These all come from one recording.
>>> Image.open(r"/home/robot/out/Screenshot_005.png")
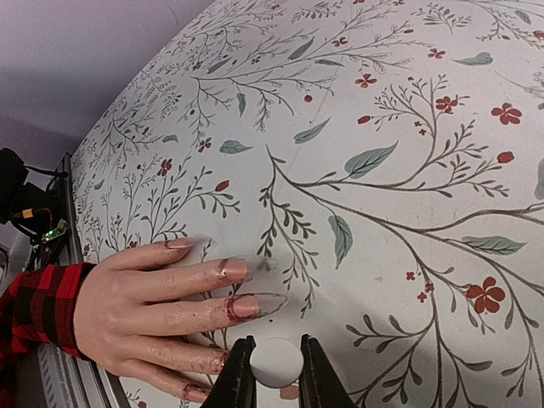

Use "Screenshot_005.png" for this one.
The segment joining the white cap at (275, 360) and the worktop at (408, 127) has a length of 13 cm.
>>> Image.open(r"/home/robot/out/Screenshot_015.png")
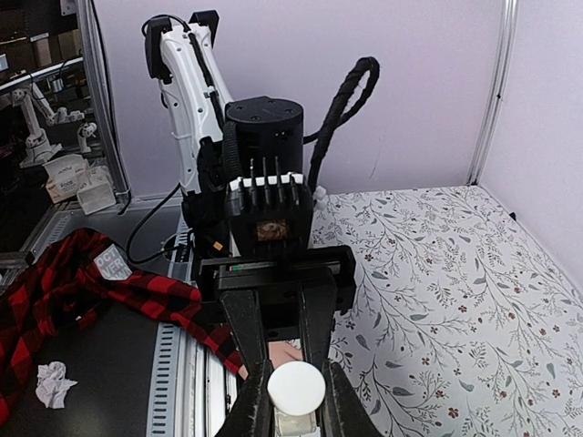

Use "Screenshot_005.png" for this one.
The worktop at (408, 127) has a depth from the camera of 14 cm.
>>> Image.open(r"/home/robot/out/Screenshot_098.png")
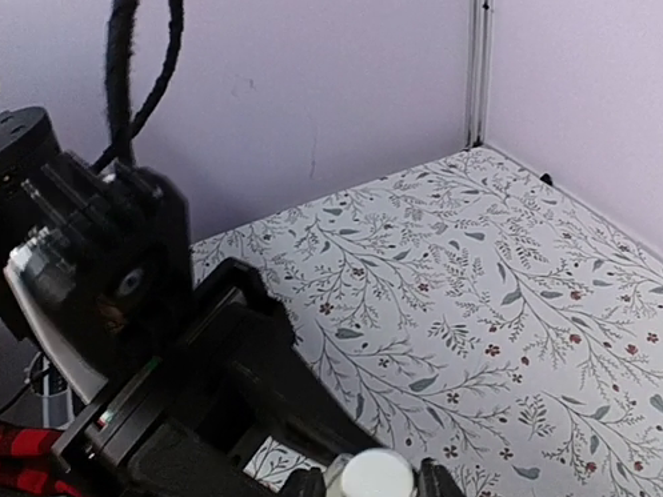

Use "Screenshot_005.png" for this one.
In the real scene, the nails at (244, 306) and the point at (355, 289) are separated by 5 cm, point to point.
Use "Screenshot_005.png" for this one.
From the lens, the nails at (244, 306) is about 11 cm away.
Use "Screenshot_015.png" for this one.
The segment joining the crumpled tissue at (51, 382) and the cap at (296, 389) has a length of 48 cm.
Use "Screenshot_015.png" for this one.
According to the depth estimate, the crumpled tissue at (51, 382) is 32 cm from the camera.
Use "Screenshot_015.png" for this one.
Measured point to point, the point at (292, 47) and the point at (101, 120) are 47 cm apart.
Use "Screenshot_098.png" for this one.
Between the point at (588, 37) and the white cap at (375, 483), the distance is 72 cm.
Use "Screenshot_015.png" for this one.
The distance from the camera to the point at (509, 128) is 70 cm.
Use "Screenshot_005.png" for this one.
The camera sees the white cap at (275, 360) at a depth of 8 cm.
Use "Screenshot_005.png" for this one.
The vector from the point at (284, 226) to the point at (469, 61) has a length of 16 cm.
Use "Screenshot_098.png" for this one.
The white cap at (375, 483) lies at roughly 9 cm from the camera.
